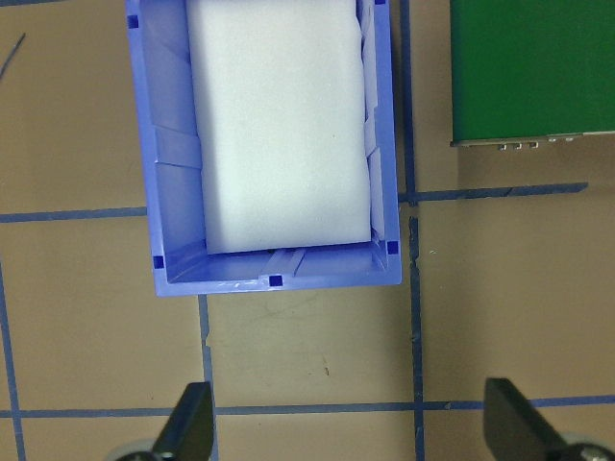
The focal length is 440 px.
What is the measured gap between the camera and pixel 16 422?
0.537 meters

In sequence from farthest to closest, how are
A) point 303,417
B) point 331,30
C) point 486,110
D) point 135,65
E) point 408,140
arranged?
point 303,417, point 408,140, point 331,30, point 486,110, point 135,65

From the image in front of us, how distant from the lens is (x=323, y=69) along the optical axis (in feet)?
1.417

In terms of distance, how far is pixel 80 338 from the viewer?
518 millimetres

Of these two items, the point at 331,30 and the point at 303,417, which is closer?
the point at 331,30

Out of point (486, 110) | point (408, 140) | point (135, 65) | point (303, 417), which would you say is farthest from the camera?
point (303, 417)

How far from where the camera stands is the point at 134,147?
1.603ft

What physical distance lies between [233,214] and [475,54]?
0.268m

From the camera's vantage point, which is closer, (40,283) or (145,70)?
(145,70)

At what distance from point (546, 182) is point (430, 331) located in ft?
0.654

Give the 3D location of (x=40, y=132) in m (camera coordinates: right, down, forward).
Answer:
(-0.301, -0.110, 0.494)

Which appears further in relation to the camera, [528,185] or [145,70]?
[528,185]

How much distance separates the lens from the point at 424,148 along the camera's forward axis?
46.7 cm

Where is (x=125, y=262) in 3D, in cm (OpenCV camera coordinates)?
(-21.1, 3.6, 50.4)

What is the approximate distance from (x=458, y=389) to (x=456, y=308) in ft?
0.303

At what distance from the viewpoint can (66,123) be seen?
49.1 cm

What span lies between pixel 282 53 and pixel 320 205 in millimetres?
152

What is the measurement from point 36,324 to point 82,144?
0.218 meters

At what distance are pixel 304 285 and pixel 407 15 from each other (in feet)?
0.987

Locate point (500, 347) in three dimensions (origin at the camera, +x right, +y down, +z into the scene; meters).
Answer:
(0.206, 0.127, 0.486)

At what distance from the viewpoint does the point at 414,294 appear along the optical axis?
48.6 cm

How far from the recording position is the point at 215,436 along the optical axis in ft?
1.707

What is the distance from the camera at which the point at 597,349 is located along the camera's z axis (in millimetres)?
479
